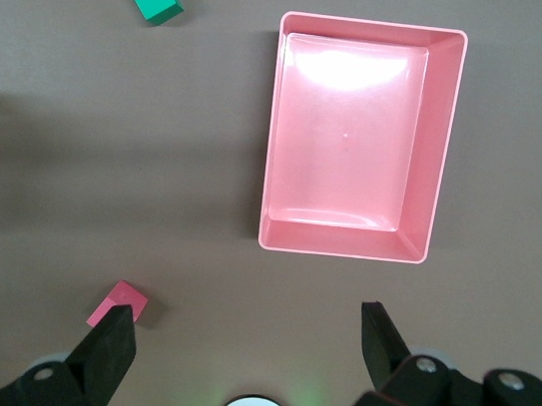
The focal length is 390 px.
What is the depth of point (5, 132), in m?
0.627
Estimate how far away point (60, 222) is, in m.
0.660
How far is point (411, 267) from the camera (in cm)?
66.9
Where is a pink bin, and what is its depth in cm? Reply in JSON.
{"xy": [446, 127], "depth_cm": 53.3}
